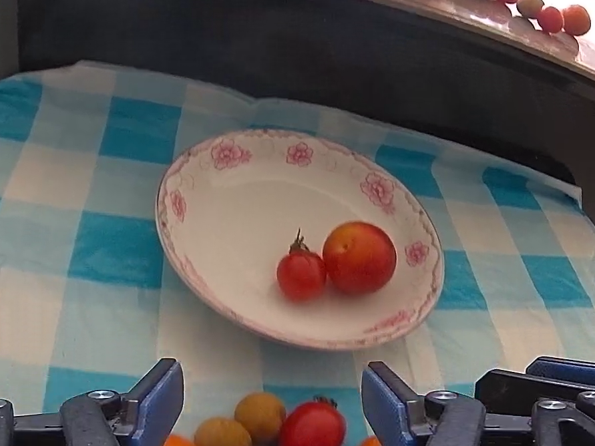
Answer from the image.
Prompt: What does the large red fruit at pixel [356, 252] measure across? In cm, please. Digits only.
Response: 4.4

Prompt: Can you see whether the large red fruit at pixel [356, 252] or the white plate at pixel [234, 201] is farther from the camera?
Response: white plate

